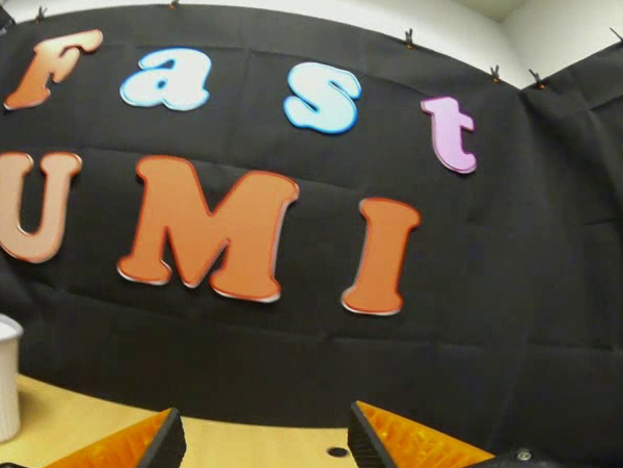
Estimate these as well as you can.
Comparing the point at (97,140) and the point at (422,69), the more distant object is the point at (422,69).
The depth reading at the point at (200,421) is 620 mm.
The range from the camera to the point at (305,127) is 739 mm.
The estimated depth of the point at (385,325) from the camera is 730 mm.
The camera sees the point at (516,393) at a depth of 811 mm.
